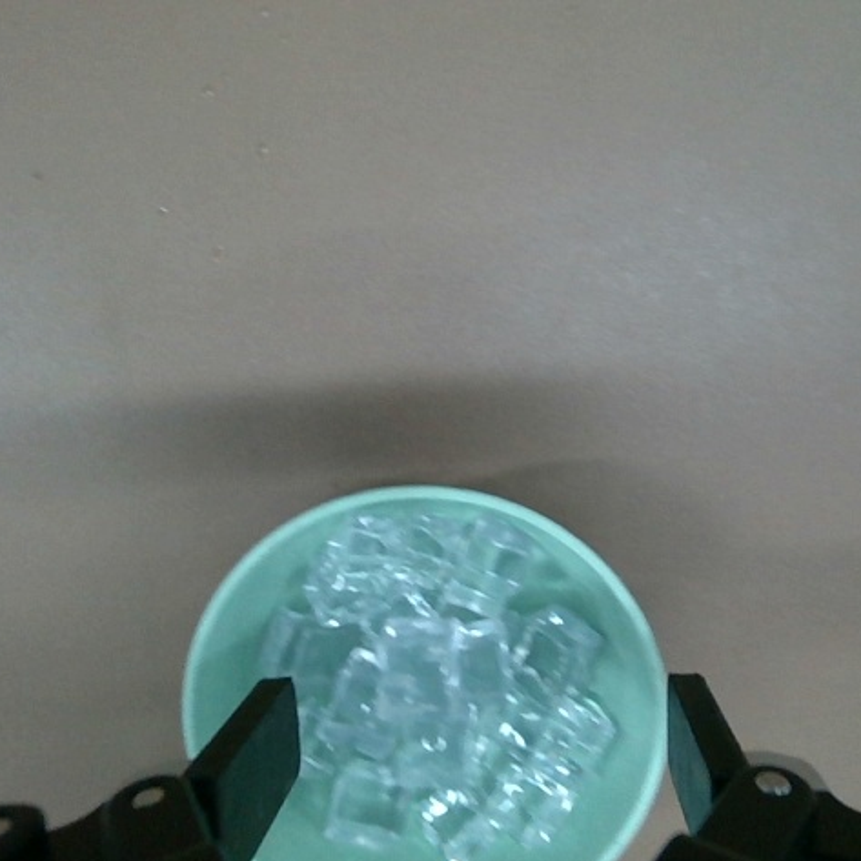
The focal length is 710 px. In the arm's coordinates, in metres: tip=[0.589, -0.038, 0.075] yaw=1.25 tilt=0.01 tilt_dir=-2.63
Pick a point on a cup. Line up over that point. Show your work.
Cup: at (419, 683)
Going straight down, the gripper lands at: (494, 606)
Error right in the image: about -0.025 m
Error up in the image: about -0.024 m
Image right, in the arm's axes = (cos(yaw), sin(yaw)) = (cos(1.25), sin(1.25)) = (0.315, 0.949)
Image up, in the arm's axes = (-sin(yaw), cos(yaw)) = (-0.949, 0.315)
Move = error right * image right + error up * image up = -0.025 * (0.315, 0.949) + (-0.024) * (-0.949, 0.315) = (0.015, -0.031) m
Target = tip + move = (0.589, -0.038) + (0.015, -0.031) = (0.604, -0.069) m
Length of the move = sqrt(0.015^2 + (-0.031)^2) = 0.034 m
Lined up already (within 0.02 m)? 0.034 >= 0.02, so no
